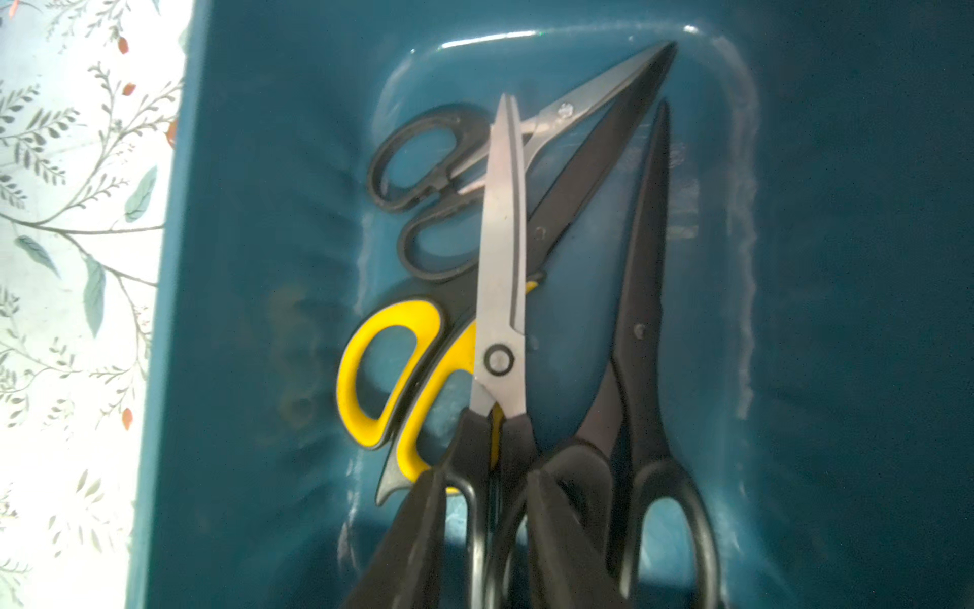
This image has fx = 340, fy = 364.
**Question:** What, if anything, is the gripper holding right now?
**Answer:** Nothing that I can see

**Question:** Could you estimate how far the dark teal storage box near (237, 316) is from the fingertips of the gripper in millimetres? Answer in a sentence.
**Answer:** The dark teal storage box near (237, 316) is 85 mm away.

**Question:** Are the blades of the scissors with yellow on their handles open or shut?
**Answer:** The blades of those scissors are shut.

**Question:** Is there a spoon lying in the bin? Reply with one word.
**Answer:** No

